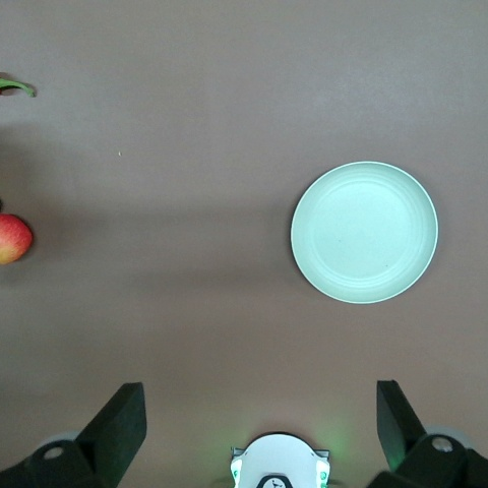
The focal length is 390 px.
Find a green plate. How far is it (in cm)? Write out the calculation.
Location: (364, 224)
Edges: (312, 284), (416, 180)
Span in pixels = sqrt((416 - 312)**2 + (284 - 180)**2) = 147 px
True span ~ 22.3 cm
Distance from the camera = focal length * true span / span in pixels = 390 * 22.3 / 147 = 59.2 cm
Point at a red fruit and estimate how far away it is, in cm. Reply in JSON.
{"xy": [3, 238], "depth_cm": 59.6}
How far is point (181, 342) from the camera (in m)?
0.692
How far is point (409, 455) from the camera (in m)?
0.103
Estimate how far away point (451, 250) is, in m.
0.624
